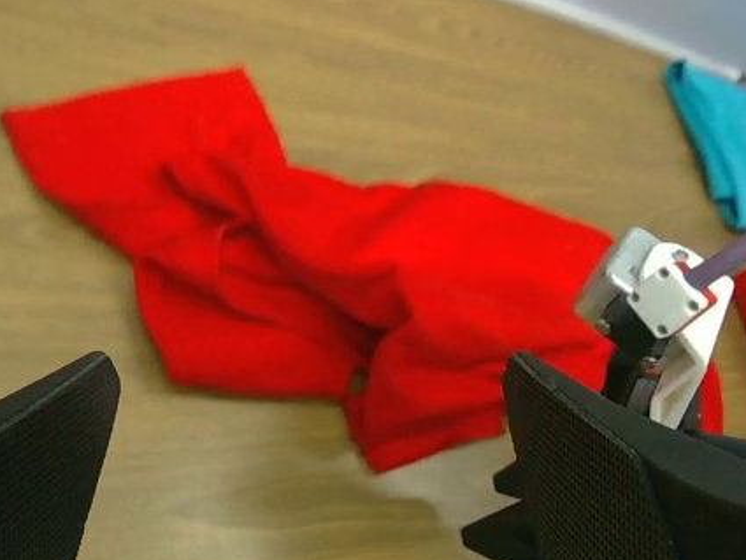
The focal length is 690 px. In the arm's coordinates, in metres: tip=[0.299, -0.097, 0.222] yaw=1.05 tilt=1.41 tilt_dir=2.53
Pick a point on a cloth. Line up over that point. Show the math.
Cloth: at (288, 281)
Going straight down, the gripper lands at: (109, 525)
Offset right in the image ≈ 0.071 m
Offset up in the image ≈ 0.129 m
Image right, in the arm's axes = (cos(yaw), sin(yaw)) = (cos(1.05), sin(1.05)) = (0.498, 0.867)
Image up, in the arm's axes = (-sin(yaw), cos(yaw)) = (-0.867, 0.498)
Move = offset right * image right + offset up * image up = 0.071 * (0.498, 0.867) + 0.129 * (-0.867, 0.498) = (-0.076, 0.126) m
Target = tip + move = (0.299, -0.097) + (-0.076, 0.126) = (0.223, 0.029) m
Length of the move = sqrt((-0.076)^2 + 0.126^2) = 0.147 m
Lined up already (within 0.02 m)? 0.147 >= 0.02, so no
